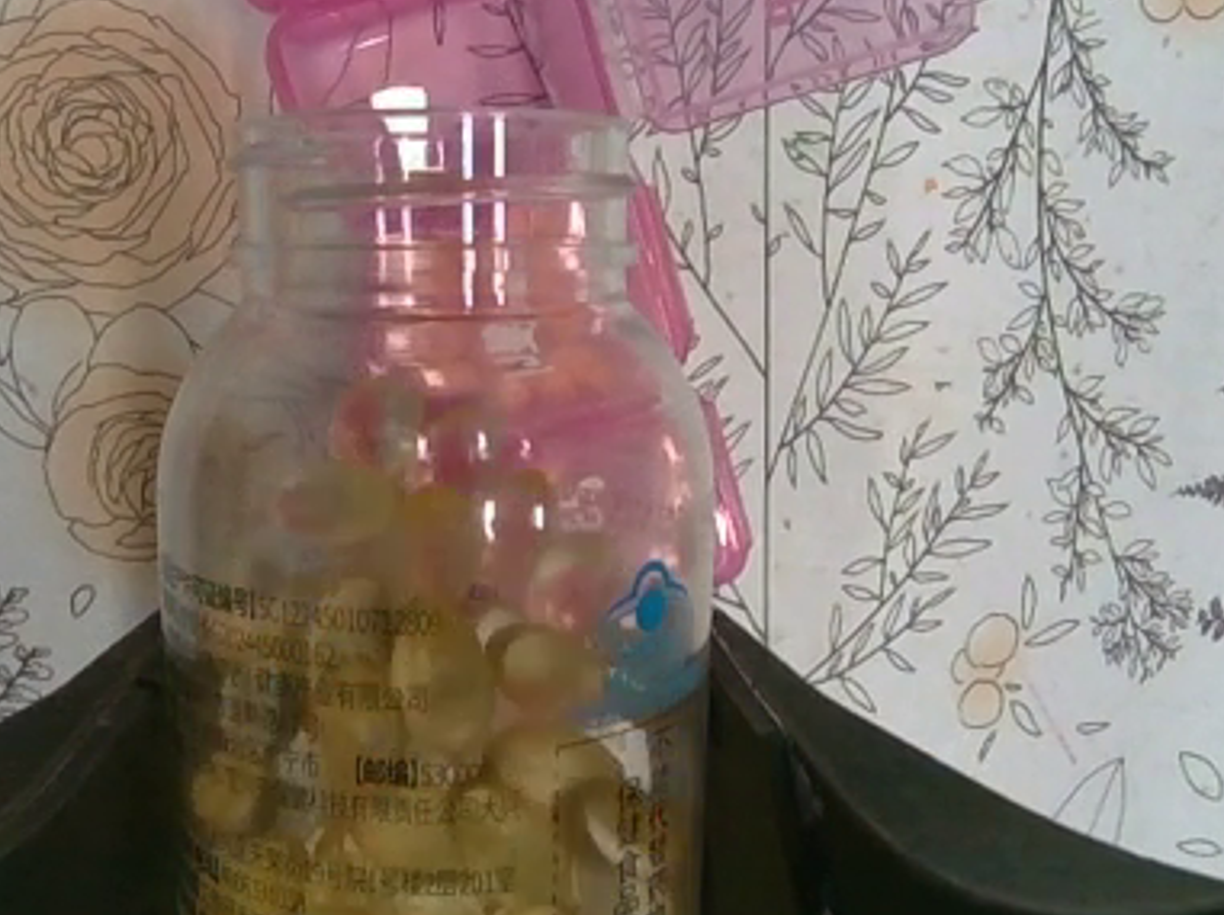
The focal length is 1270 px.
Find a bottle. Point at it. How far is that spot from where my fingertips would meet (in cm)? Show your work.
Where the fingertips would meet: at (445, 619), depth ≈ 14.9 cm
Bottle: at (438, 473), depth ≈ 9.8 cm
Ahead = object depth − fingertip depth = 9.8 − 14.9 = -5.1 cm
Right of the fingertips ≈ 0.0 cm
Down from the fingertips ≈ -1.8 cm
Straight-line distance = √(ahead² + right² + down²) = √((-5.1)² + 0.0² + (-1.8)²) = 5.4 cm
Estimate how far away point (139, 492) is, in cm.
17.0
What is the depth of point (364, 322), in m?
0.101
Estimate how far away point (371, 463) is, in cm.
9.8
